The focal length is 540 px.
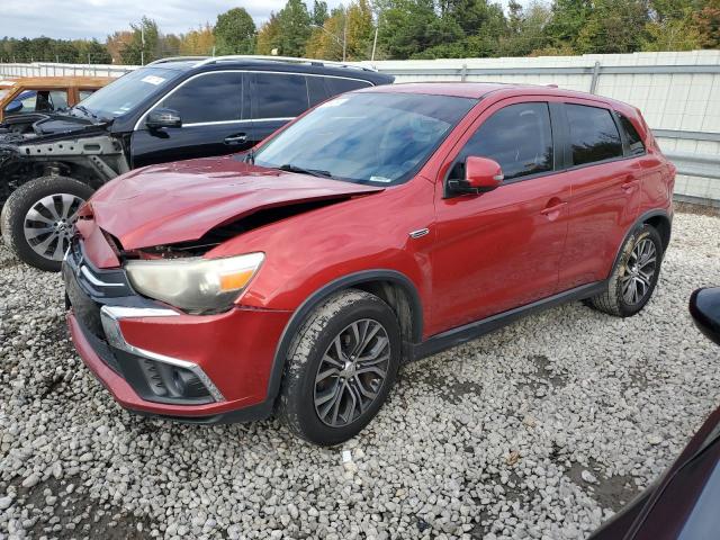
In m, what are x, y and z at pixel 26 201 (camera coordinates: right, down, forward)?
(-2.87, -0.59, 4.64)

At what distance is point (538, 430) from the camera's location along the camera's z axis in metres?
3.05

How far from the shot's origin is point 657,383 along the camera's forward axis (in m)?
3.62

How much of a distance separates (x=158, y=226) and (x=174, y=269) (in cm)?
26

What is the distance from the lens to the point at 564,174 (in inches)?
141

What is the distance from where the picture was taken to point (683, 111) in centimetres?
967

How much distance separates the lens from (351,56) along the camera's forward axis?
206 feet

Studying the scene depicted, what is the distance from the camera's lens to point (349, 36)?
64500mm

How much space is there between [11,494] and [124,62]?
270 feet

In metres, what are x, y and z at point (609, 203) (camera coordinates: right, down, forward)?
(1.80, -0.48, 3.91)

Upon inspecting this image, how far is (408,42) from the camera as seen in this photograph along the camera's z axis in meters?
54.2

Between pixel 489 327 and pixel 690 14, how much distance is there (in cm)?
3928

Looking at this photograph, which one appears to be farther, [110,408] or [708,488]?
[110,408]

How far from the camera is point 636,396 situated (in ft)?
11.3

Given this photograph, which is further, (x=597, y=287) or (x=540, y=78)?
(x=540, y=78)

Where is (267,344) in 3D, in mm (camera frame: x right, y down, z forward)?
(-403, 325, 2346)

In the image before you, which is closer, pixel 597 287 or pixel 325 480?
pixel 325 480

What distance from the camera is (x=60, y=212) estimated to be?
4836 millimetres

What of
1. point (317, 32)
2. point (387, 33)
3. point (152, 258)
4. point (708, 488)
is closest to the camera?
point (708, 488)

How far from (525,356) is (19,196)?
4376 millimetres

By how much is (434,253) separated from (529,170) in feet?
3.37

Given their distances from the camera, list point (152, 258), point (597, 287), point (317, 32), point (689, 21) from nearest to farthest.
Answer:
1. point (152, 258)
2. point (597, 287)
3. point (689, 21)
4. point (317, 32)

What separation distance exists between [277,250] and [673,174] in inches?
152
